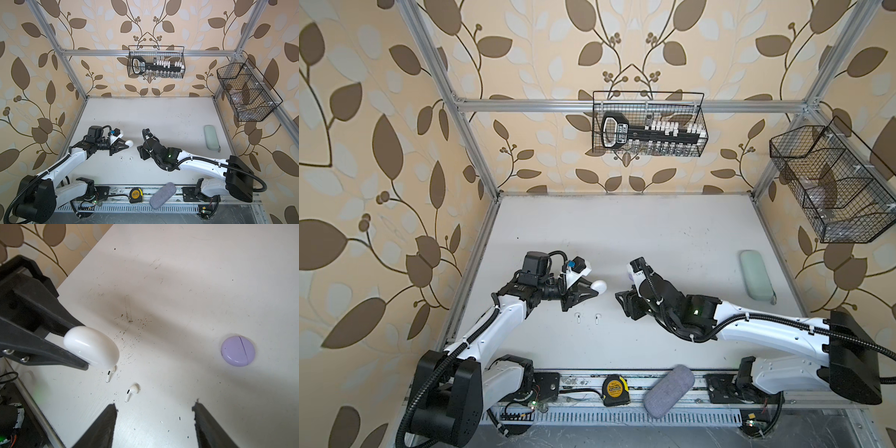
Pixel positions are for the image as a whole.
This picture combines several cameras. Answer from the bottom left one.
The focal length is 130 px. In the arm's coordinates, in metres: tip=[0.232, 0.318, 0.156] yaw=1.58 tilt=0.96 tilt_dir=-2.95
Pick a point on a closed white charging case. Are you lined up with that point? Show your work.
Closed white charging case: pixel (91, 346)
Where the gripper would land if lowered vertically: (175, 409)
Gap right in the image ≈ -0.046 m
Gap up in the image ≈ 0.043 m
Image right, in the arm's axes = (cos(yaw), sin(yaw)) = (cos(1.58), sin(1.58)) = (-0.009, 1.000)
Image up, in the arm's axes = (-sin(yaw), cos(yaw)) = (-1.000, -0.009)
Move = gap right · image right + gap up · image up = -0.046 · (-0.009, 1.000) + 0.043 · (-1.000, -0.009) = (-0.043, -0.046) m
Target = tip + move = (0.232, 0.318) + (-0.043, -0.046) = (0.189, 0.272) m
Distance to move = √((-0.043)² + (-0.046)²) = 0.063 m
Lined up (within 0.02 m)? 0.063 ≥ 0.02, so no
